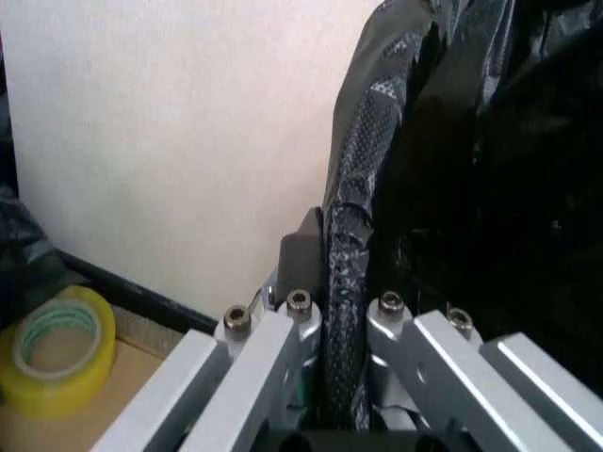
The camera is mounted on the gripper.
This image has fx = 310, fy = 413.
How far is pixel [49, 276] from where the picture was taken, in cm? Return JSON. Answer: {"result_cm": 44.2}
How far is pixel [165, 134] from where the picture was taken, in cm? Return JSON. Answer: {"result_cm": 40.1}
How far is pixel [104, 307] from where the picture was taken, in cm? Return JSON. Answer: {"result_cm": 43.1}
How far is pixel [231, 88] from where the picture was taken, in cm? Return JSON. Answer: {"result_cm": 36.8}
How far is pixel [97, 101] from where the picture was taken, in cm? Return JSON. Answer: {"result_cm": 39.1}
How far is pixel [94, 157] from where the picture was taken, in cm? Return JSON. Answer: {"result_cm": 42.5}
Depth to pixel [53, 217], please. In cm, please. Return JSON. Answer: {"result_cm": 47.5}
